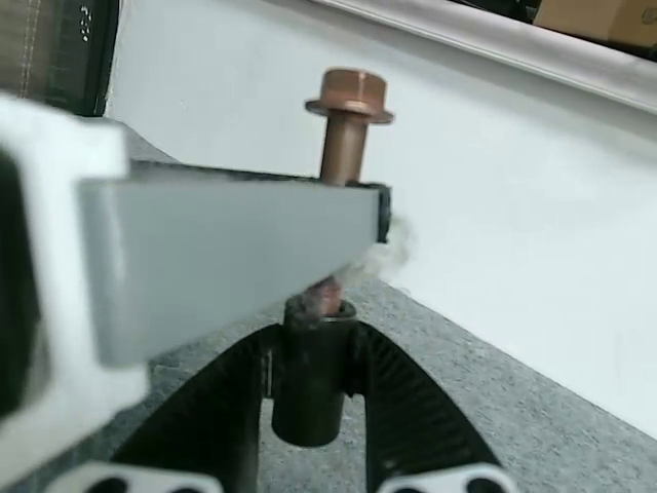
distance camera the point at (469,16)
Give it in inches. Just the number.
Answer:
14.9
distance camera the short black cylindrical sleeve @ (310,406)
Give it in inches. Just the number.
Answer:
4.7
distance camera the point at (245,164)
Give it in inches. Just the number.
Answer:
22.0
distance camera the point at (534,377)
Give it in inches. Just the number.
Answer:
16.2
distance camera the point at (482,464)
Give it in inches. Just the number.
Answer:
3.1
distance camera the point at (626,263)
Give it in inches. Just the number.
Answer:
14.9
